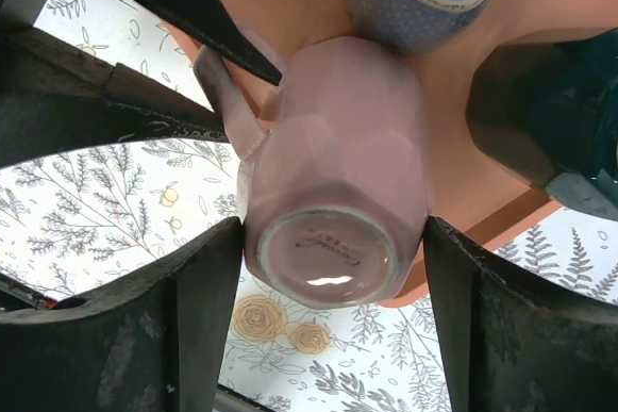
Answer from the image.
Would the horizontal pixel coordinate of the centre be larger than that of the dark green mug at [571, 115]?
(A) yes (B) no
Answer: B
Would the dark green mug be left of centre in a horizontally flipped copy of this image?
(A) yes (B) no
Answer: A
